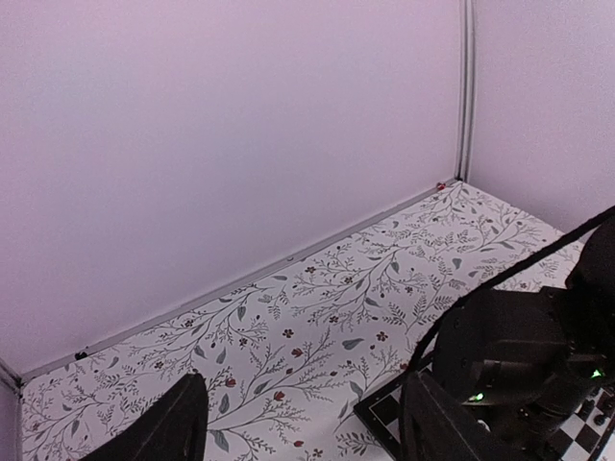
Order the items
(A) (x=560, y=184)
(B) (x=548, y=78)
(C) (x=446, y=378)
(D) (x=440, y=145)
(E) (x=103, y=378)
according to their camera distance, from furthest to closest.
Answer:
1. (D) (x=440, y=145)
2. (A) (x=560, y=184)
3. (B) (x=548, y=78)
4. (E) (x=103, y=378)
5. (C) (x=446, y=378)

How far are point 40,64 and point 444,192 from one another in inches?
33.12

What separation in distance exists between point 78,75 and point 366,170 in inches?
21.67

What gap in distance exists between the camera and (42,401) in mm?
378

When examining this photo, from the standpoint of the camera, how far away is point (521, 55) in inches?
21.78

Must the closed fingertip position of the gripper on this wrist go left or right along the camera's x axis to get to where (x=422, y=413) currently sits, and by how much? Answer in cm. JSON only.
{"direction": "right", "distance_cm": 3.3}

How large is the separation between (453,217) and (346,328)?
0.37 metres

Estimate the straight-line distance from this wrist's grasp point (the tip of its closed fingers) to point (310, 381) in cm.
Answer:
35.4

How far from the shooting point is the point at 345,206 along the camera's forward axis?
2.229 ft

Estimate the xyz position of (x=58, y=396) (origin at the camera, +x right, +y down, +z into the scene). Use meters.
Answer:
(-0.415, 0.287, 0.392)

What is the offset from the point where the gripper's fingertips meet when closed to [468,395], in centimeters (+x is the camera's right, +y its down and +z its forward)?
(8.5, 3.7, 4.7)

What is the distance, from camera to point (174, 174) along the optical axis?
46.5cm

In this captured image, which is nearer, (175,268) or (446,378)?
(446,378)

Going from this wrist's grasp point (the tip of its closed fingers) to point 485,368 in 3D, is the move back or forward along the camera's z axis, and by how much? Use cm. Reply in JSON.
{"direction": "forward", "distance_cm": 4.3}

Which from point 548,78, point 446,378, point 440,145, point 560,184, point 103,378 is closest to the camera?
point 446,378

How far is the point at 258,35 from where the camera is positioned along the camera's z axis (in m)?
0.43

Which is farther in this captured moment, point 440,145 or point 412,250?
point 440,145

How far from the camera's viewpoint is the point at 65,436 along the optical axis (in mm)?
333

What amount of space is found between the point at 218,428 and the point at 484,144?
2.778ft

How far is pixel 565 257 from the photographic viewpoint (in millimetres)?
511

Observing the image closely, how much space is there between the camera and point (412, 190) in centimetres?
77.7

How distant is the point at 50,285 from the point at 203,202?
30.0 centimetres

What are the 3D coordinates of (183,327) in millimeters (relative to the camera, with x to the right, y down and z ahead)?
(-206, 171, 512)

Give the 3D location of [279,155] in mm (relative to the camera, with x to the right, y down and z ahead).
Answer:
(-43, -120, 547)

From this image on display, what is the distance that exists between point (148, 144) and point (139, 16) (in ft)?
0.60

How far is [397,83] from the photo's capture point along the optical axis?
1.995ft

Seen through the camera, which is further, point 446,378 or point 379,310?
point 379,310
